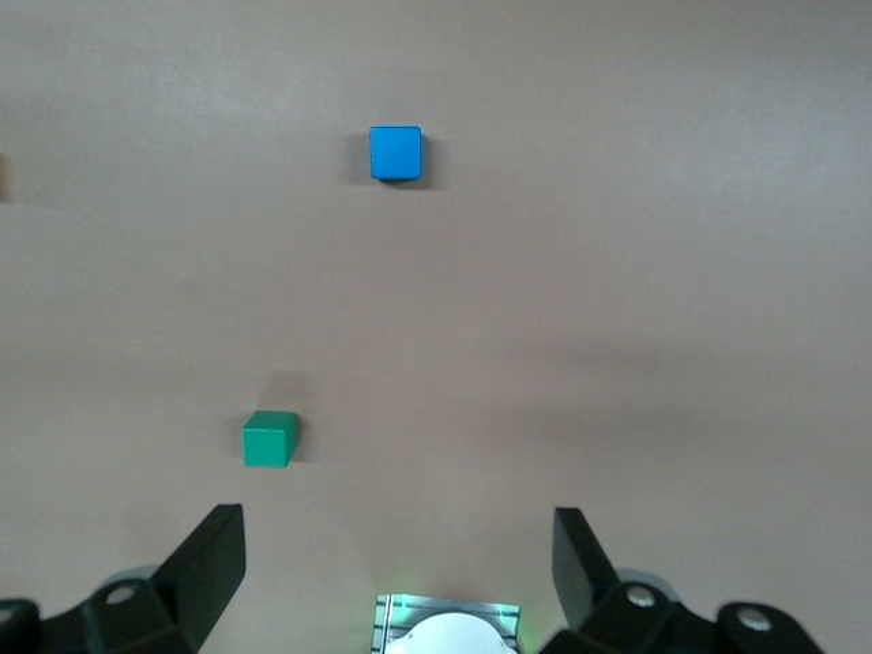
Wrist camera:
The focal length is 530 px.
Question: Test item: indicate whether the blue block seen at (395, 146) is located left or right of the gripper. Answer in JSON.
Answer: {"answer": "left"}

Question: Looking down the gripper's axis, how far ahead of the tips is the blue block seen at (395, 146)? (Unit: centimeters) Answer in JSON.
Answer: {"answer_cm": 38.0}

